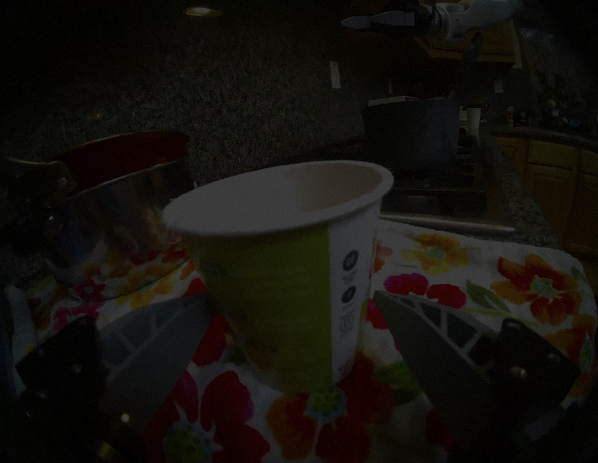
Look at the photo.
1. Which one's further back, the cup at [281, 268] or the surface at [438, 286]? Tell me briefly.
The surface at [438, 286] is more distant.
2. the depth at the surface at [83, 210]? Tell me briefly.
The camera is 0.150 metres from the surface at [83, 210].
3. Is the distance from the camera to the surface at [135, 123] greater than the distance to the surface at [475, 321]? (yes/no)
Yes.
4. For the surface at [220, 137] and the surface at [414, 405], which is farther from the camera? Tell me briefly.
The farther one is the surface at [220, 137].
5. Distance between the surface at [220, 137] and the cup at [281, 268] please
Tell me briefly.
I get 0.576 metres.
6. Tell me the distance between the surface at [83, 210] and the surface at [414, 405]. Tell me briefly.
0.245 metres
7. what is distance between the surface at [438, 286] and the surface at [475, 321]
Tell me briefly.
Best guess: 0.088 metres.
